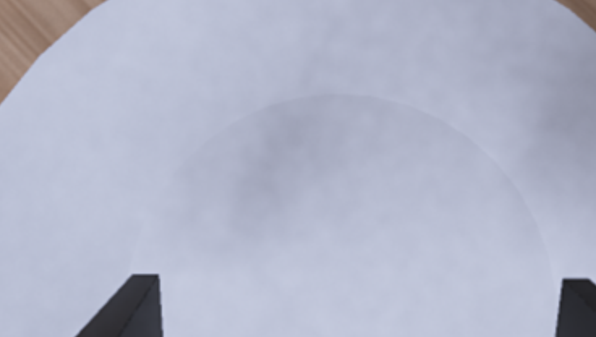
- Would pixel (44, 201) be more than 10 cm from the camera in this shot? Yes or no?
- yes
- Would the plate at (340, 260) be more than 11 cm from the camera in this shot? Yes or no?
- yes
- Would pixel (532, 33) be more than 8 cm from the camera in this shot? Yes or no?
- yes
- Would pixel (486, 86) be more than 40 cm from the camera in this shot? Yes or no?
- no
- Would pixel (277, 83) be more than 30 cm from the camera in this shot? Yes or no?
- no
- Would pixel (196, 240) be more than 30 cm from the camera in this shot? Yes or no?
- no
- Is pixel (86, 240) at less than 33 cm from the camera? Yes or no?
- yes
